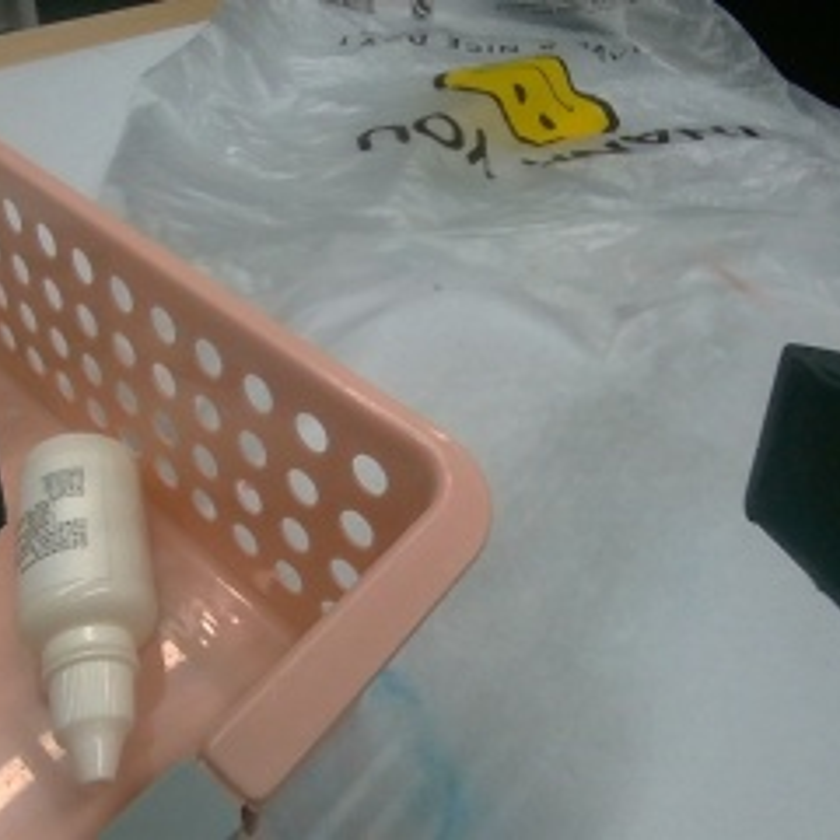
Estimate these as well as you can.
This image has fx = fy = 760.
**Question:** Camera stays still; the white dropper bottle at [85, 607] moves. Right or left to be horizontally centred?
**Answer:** Right

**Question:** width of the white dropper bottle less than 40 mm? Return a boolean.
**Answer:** True

